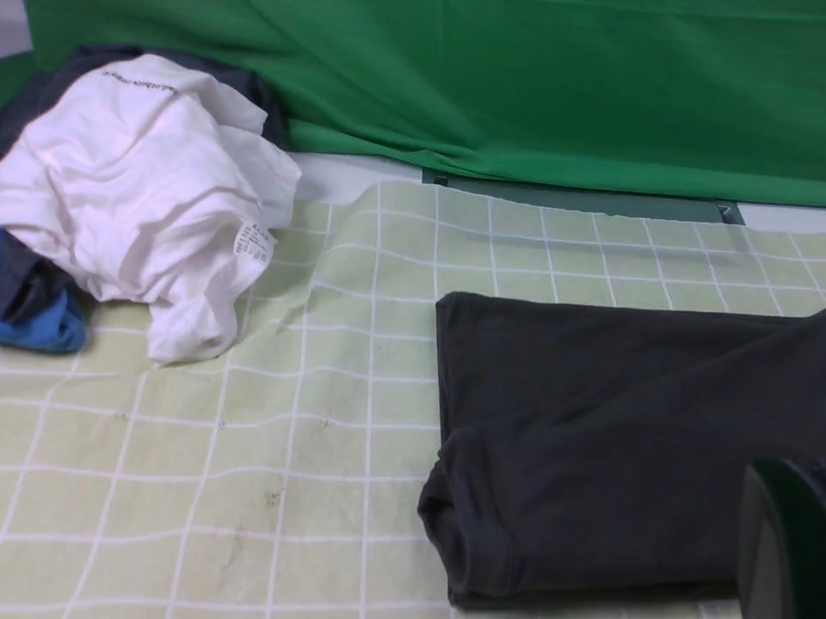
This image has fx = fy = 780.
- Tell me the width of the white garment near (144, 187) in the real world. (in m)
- 0.171 meters
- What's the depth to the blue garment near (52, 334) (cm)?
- 47.3 centimeters
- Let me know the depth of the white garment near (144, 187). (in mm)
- 503 millimeters
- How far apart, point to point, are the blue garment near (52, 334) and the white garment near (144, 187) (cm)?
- 10.7 centimeters
